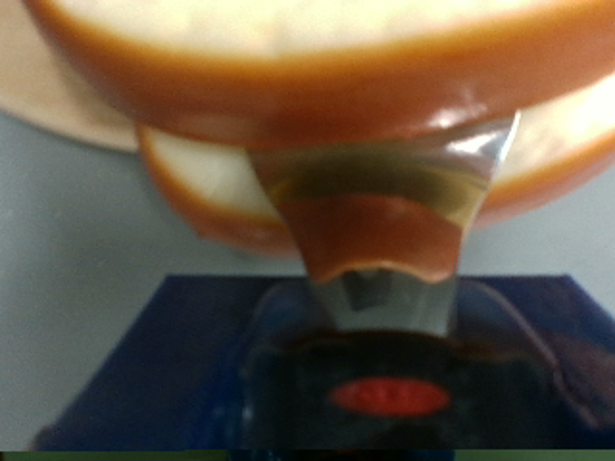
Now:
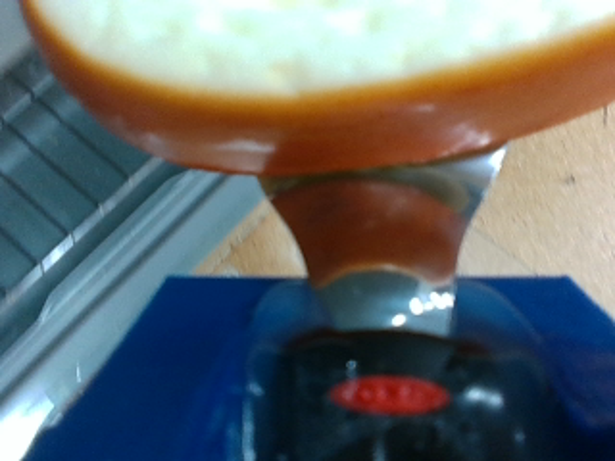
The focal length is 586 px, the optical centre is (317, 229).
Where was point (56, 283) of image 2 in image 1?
out of view
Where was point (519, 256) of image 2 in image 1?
out of view
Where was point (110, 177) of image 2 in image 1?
out of view
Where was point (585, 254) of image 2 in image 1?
out of view
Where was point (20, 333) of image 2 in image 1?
out of view
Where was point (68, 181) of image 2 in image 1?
out of view
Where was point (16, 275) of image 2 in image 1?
out of view
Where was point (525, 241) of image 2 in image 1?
out of view
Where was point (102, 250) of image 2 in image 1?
out of view
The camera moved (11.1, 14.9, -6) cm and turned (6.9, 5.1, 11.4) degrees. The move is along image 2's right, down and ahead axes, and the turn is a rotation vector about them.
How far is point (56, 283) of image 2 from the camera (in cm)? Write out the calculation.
Match in image 1: out of view, so can't triangulate
Depth: about 28.3 cm
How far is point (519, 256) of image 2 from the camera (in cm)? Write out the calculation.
Match in image 1: out of view, so can't triangulate
Depth: about 39.7 cm
